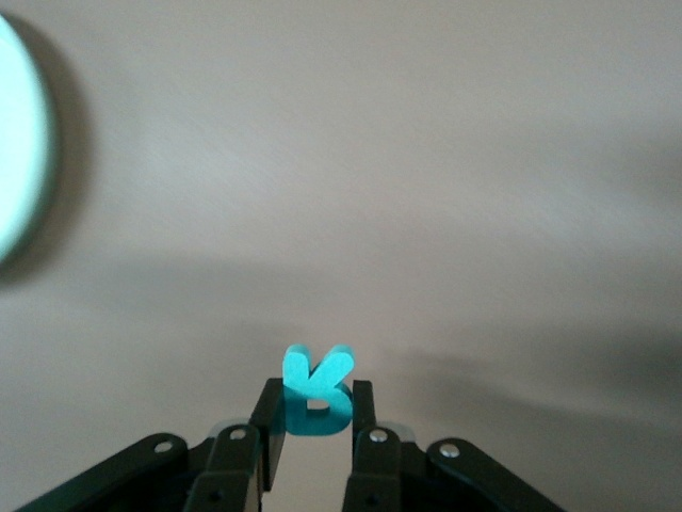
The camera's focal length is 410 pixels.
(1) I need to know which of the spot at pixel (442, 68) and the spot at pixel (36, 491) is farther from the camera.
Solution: spot at pixel (36, 491)
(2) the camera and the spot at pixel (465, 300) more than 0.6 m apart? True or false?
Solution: False
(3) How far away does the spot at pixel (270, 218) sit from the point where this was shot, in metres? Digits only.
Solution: 0.246
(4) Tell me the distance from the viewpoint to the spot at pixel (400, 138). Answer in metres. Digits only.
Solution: 0.233
